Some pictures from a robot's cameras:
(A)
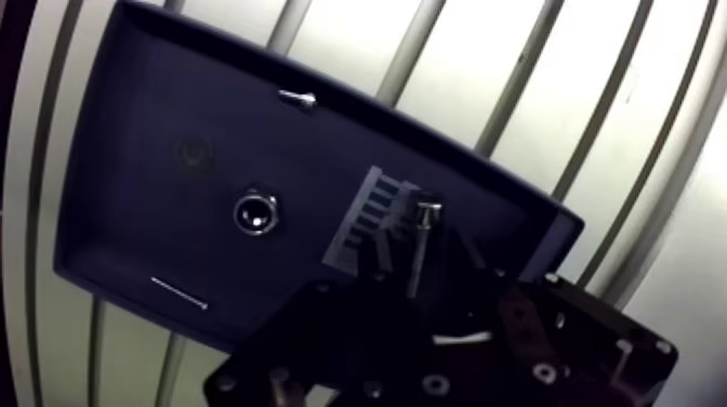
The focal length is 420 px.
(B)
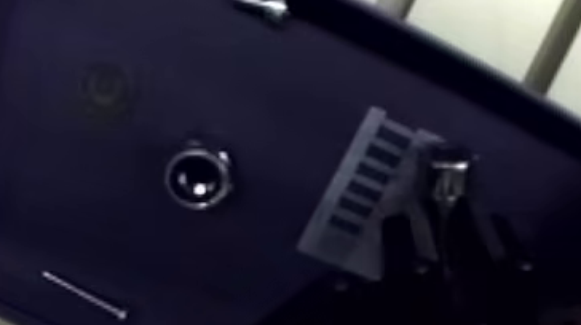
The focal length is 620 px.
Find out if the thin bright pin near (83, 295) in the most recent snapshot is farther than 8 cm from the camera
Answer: yes
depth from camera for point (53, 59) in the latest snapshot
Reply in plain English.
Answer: In camera coordinates, point (53, 59) in the latest snapshot has a depth of 16.7 cm.
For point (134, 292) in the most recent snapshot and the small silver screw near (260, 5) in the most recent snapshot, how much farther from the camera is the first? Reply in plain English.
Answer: Measured from the camera, point (134, 292) in the most recent snapshot sits behind the small silver screw near (260, 5) in the most recent snapshot by 3.5 cm.
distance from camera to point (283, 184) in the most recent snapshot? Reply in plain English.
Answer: The distance from the camera to point (283, 184) in the most recent snapshot comes out to 17.9 cm.
